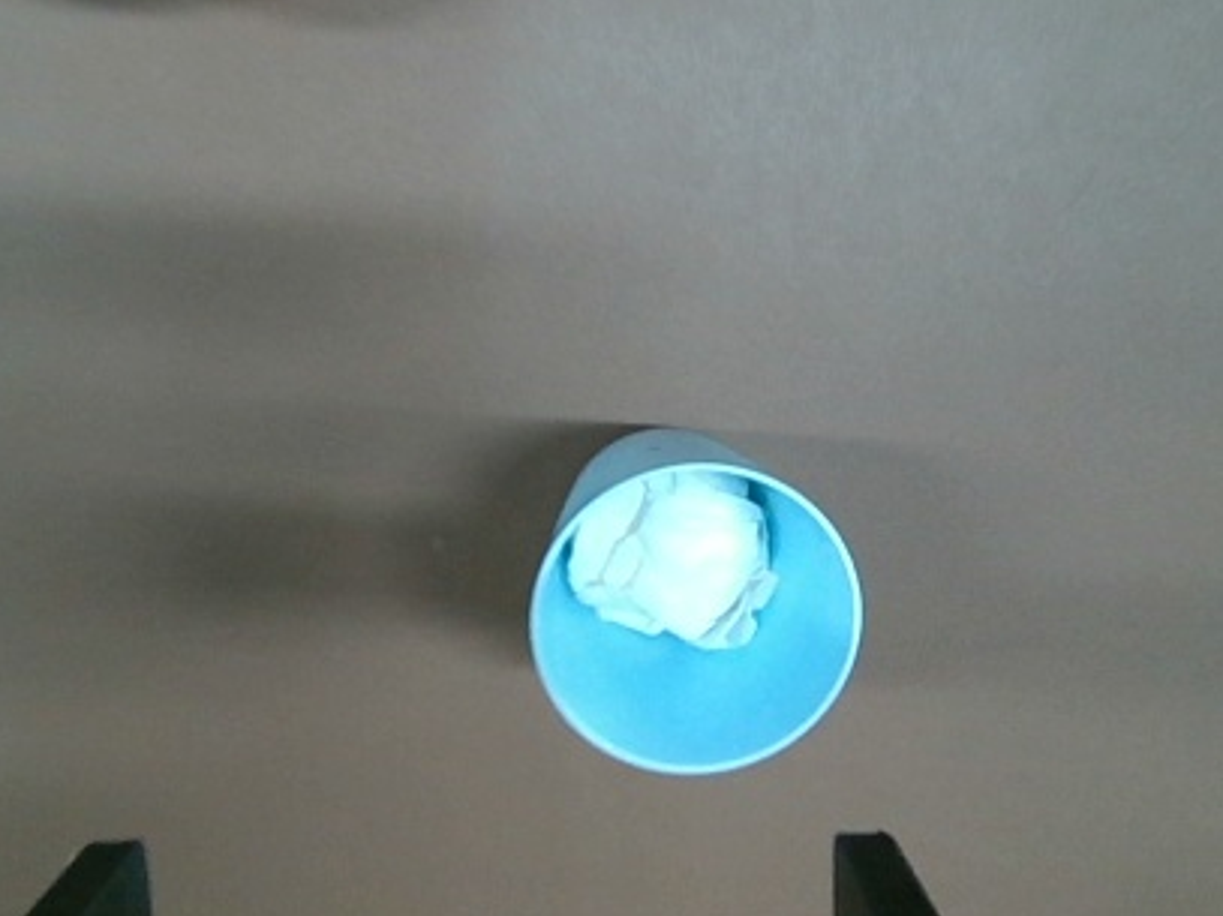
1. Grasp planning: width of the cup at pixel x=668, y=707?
8.5cm.
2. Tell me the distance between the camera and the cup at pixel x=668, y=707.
30.1cm.
